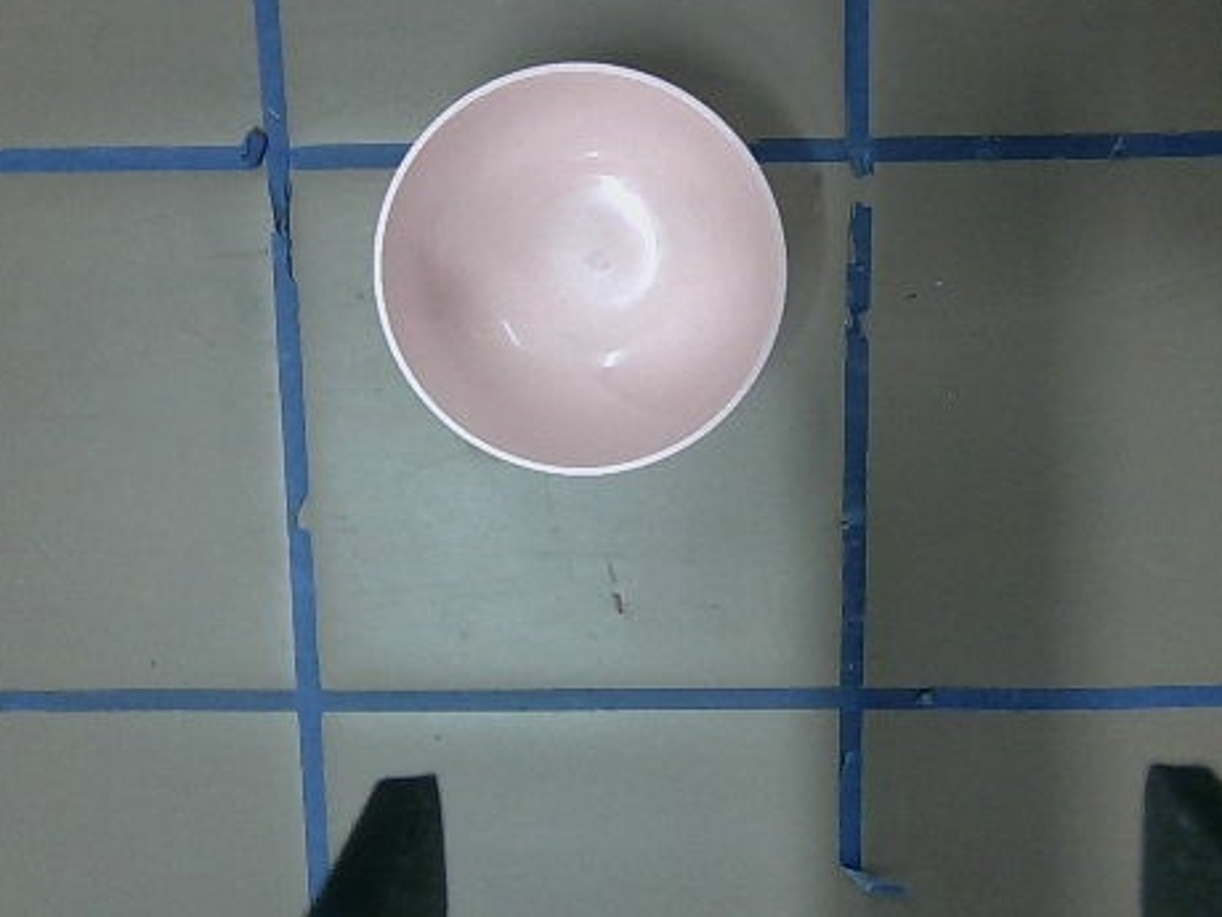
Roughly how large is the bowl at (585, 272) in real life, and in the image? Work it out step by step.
True size ≈ 14.9 cm
Edges: (375, 269), (785, 269)
Size in the image = 785 - 375 = 410 px
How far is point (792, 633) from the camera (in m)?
0.537
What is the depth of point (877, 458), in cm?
52.3
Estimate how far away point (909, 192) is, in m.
0.503
